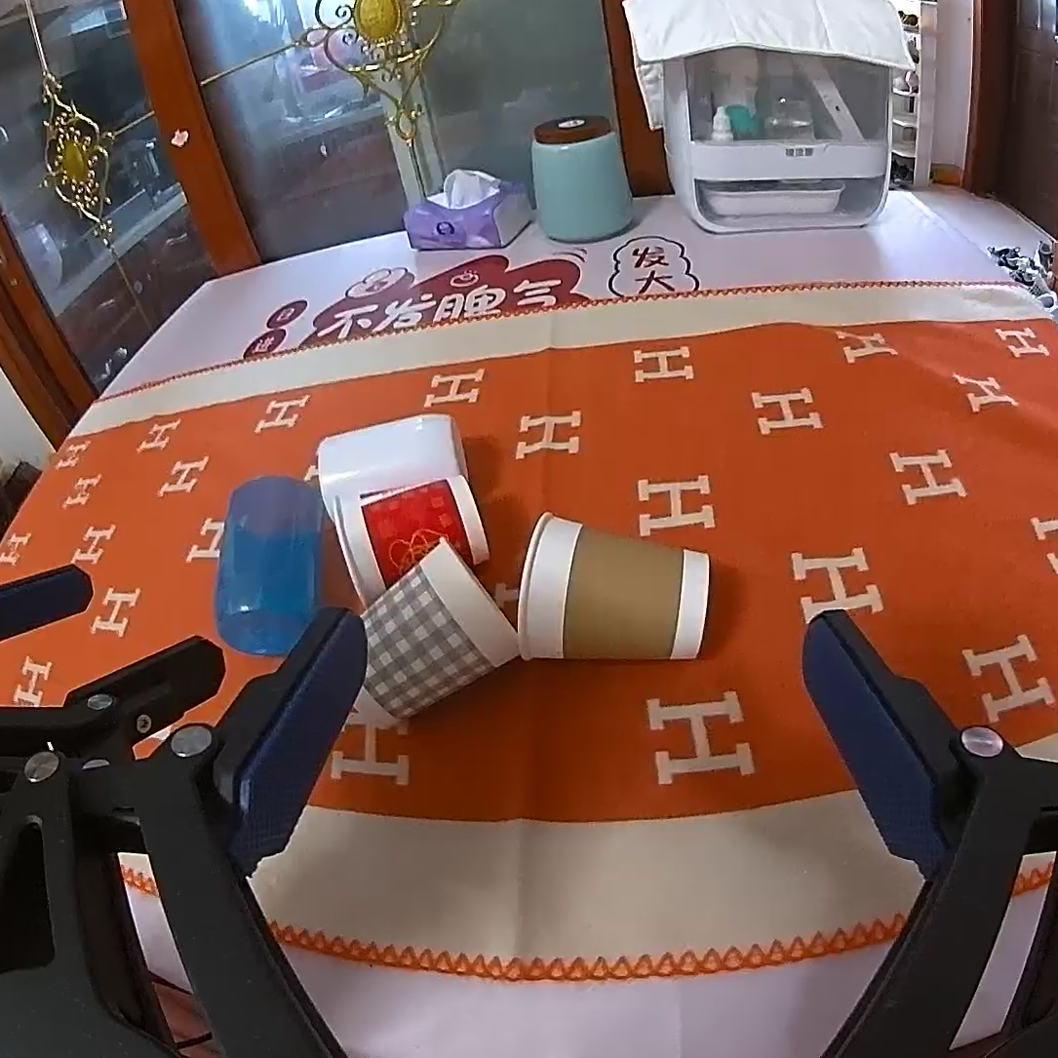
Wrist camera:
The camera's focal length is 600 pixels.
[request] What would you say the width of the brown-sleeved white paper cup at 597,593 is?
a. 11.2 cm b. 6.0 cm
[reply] b
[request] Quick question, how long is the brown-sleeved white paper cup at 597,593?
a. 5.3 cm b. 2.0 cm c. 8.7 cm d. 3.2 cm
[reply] c
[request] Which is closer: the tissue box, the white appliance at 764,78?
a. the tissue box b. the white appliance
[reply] b
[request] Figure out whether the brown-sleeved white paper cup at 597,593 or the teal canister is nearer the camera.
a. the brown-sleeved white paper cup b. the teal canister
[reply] a
